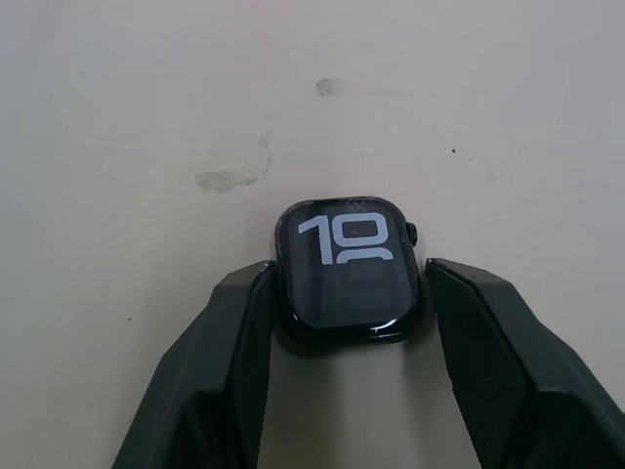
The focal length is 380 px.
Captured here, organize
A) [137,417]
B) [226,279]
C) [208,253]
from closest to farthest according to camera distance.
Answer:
[137,417] → [226,279] → [208,253]

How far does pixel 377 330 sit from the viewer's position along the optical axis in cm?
8.8

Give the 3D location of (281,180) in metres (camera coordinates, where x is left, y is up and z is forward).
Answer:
(0.010, 0.016, 0.122)

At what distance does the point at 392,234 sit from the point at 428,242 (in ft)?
0.066

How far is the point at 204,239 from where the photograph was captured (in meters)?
0.112

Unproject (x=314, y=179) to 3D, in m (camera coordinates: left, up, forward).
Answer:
(-0.001, 0.017, 0.123)

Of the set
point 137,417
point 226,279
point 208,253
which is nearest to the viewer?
point 137,417

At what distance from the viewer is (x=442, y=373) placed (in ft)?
0.312

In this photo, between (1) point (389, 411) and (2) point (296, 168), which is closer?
(1) point (389, 411)

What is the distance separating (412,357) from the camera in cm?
9.7

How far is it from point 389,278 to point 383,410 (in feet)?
0.101

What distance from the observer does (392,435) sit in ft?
0.290

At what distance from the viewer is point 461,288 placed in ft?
0.261

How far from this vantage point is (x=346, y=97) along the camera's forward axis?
13.8cm

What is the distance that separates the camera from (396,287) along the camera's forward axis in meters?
0.092

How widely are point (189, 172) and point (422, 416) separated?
0.308 feet

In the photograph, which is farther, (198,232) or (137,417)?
(198,232)

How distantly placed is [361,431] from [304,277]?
3.7 cm

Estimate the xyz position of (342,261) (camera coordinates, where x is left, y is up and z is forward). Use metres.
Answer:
(-0.007, -0.007, 0.093)

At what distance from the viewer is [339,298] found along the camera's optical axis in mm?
90

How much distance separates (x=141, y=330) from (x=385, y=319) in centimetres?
6.1
